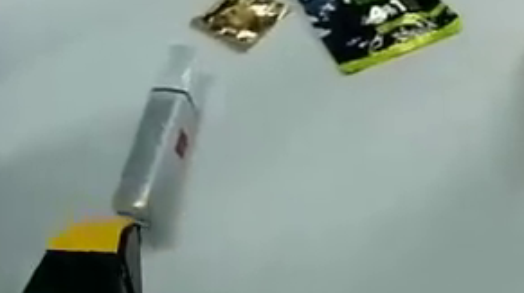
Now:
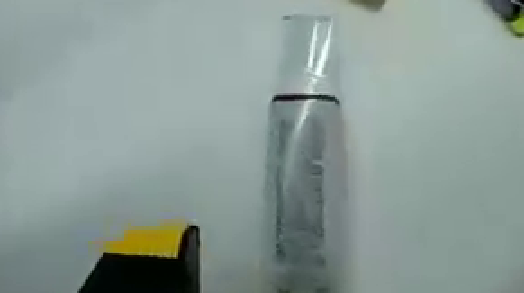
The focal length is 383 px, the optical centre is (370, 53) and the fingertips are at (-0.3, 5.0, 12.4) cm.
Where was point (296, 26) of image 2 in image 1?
[179, 52]
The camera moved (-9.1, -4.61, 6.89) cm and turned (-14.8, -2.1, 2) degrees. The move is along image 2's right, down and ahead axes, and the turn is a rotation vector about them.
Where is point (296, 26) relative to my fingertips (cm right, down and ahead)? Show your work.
Match in image 1: (179, 52)
Lens distortion: too large to triangulate
Depth ≈ 16.7 cm
Right of the camera = (x - centre x) × depth / focal length = (296 - 370) × 16.7 / 383 = -3.2 cm
Down from the camera = (y - centre y) × depth / focal length = (26 - 53) × 16.7 / 383 = -1.2 cm
From the fingertips = (right, down, depth) - fingertips = (-3.2, -1.2, 16.7) - (-0.3, 5.0, 12.4) = (-2.9, -6.2, 4.3) cm
Would closing now pinch that exact spot? no
